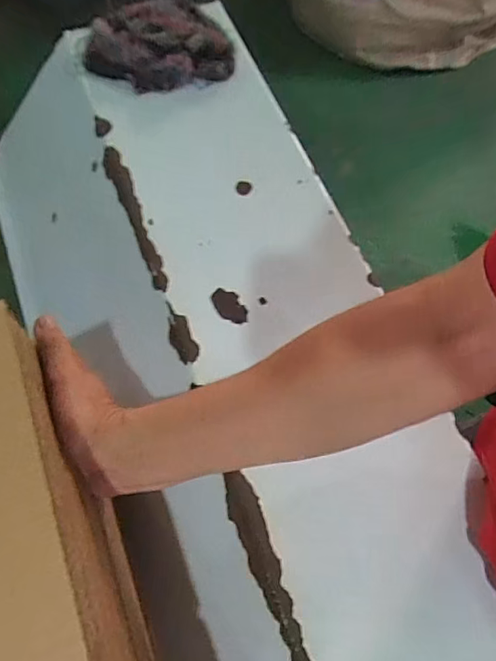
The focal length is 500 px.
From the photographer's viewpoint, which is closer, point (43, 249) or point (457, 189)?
point (43, 249)

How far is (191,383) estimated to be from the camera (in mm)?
453

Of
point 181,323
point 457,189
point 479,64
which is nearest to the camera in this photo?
point 181,323

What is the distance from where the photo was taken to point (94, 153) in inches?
21.83

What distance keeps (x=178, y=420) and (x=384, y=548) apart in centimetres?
20.0

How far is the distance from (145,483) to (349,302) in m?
0.255

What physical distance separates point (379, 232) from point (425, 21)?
0.647m

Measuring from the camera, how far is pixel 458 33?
5.370ft

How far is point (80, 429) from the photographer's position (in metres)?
0.340

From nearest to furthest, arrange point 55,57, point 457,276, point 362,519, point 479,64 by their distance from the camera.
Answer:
1. point 457,276
2. point 362,519
3. point 55,57
4. point 479,64

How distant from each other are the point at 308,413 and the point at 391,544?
0.503ft

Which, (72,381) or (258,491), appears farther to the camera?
(258,491)

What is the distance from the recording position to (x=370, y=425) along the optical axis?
33.4cm

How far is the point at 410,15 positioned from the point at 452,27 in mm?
146

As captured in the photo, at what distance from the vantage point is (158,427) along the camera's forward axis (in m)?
0.340

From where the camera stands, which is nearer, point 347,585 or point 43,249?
point 347,585

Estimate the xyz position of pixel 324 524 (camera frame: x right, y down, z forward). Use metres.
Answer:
(0.062, 0.158, 0.404)

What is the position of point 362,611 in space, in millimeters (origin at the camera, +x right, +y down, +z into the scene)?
(87, 213, 376)

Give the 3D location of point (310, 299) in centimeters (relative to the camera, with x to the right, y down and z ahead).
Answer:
(6.0, -3.0, 48.6)

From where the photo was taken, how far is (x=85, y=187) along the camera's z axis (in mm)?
571

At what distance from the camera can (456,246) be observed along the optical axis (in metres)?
1.557

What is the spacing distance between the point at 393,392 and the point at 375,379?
0.048 ft

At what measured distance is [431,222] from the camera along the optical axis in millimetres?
1653
